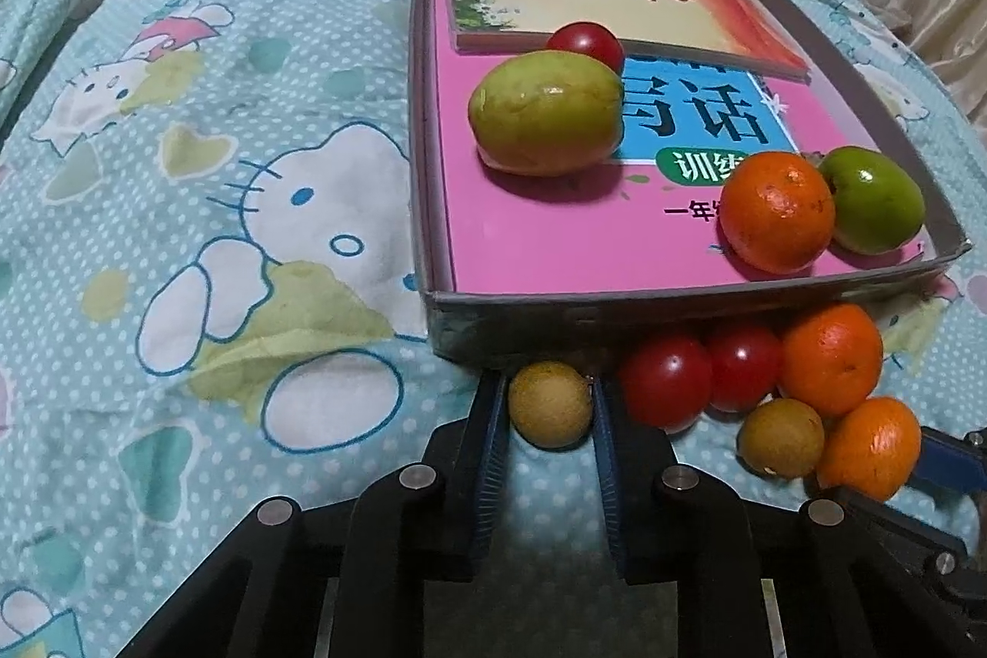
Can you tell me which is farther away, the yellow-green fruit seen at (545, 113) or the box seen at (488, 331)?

the yellow-green fruit

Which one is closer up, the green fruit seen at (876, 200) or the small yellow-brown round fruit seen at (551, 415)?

the small yellow-brown round fruit

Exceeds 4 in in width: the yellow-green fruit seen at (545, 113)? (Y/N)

N

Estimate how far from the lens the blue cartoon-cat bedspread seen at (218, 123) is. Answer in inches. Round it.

approx. 5 in

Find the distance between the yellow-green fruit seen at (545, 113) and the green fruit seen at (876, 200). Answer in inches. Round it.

approx. 5 in

